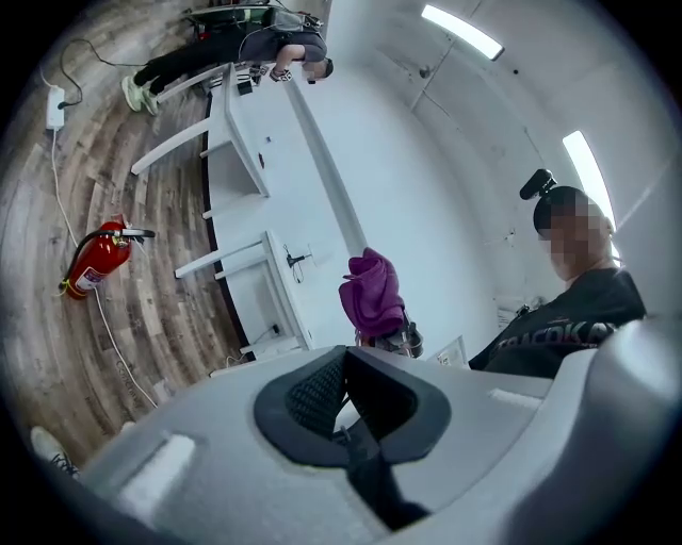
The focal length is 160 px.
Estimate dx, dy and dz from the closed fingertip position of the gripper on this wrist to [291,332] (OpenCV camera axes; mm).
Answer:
(-317, 330, 798)

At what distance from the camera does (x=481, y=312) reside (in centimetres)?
164.1

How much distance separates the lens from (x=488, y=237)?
162.5cm

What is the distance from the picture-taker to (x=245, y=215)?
4.680 feet

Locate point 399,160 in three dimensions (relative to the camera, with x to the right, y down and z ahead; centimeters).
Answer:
(66.2, -128.9, 162.7)

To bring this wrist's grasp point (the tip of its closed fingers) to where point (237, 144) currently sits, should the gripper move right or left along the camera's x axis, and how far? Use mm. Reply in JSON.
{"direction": "left", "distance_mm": 677}

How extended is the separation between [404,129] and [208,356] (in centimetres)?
320.1

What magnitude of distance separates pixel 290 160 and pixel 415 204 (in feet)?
4.827

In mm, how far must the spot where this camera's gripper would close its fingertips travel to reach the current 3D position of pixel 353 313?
102

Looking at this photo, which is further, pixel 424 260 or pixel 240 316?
pixel 424 260

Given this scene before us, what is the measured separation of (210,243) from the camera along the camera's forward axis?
52.81 inches

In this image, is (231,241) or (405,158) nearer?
(231,241)

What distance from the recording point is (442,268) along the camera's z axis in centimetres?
157.9

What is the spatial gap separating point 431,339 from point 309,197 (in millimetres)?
1944

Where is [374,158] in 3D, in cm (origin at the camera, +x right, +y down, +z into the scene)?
(35.5, -124.9, 157.5)

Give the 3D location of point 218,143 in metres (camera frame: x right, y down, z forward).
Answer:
(-1.600, -1.636, 1.443)

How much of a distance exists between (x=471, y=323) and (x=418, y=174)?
1.917m

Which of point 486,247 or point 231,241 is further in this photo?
point 486,247

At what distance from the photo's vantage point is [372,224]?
1.490m

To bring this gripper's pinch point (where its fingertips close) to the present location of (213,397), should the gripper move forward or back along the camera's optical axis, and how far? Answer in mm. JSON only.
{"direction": "back", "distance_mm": 65}

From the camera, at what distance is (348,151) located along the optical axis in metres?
1.536

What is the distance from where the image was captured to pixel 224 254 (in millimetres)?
871

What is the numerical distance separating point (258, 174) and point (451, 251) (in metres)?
2.057

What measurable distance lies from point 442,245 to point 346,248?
1.068 meters

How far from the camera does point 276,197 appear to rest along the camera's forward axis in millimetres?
1494
